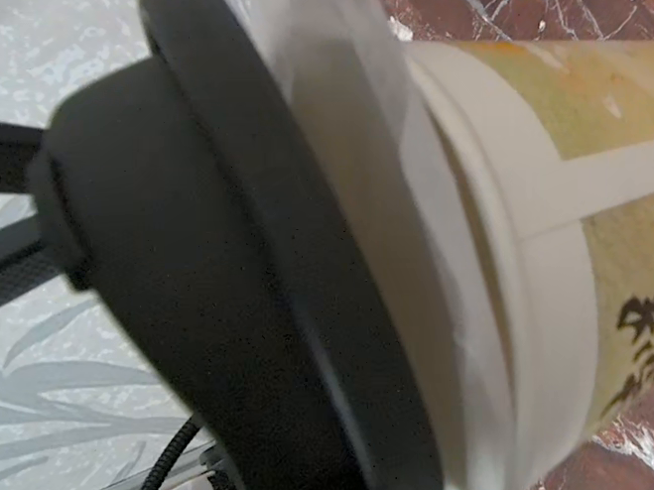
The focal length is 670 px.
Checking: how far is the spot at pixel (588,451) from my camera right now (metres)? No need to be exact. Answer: Its depth is about 0.33 metres.
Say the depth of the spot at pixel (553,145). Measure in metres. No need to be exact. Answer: The depth is 0.10 metres.
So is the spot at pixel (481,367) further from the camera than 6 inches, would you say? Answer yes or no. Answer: No.
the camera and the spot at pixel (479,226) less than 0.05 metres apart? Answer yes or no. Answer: No.
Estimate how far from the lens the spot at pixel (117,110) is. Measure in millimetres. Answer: Somewhere near 94 millimetres.
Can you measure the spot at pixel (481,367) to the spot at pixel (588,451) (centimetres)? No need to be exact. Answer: roughly 29 centimetres
